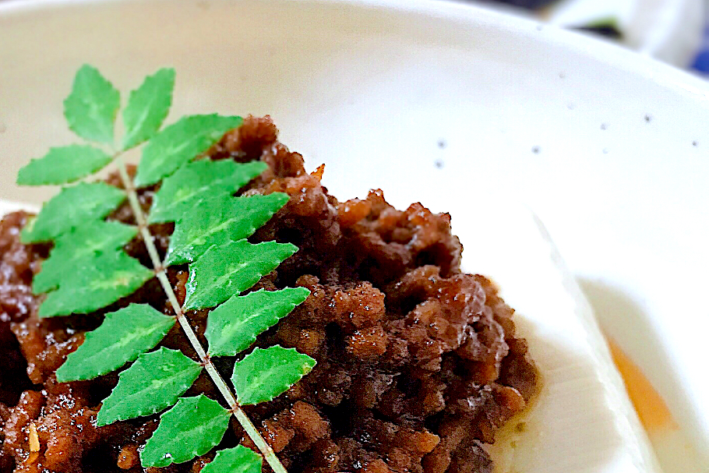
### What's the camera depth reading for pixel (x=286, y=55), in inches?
10 inches

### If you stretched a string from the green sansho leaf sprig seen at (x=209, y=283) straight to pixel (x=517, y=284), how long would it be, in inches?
2 inches

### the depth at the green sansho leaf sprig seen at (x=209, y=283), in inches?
8 inches

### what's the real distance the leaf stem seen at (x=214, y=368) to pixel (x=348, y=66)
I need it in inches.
3 inches

